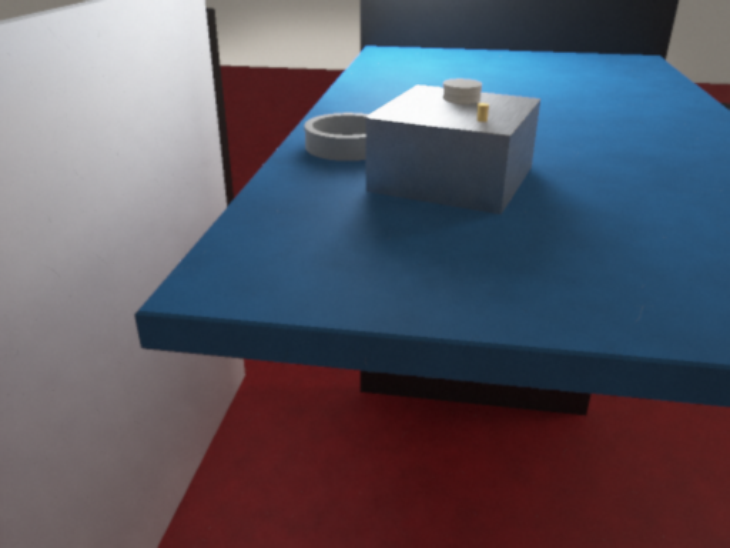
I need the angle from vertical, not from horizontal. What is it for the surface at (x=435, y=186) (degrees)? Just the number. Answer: 0
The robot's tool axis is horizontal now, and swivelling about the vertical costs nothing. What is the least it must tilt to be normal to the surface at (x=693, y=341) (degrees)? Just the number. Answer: 90
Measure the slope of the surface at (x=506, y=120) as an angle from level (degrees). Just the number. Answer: 0
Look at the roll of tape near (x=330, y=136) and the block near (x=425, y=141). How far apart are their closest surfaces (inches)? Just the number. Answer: 0.9
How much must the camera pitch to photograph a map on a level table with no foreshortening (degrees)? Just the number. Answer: 61
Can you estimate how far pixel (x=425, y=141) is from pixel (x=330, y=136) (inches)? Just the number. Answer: 5.6
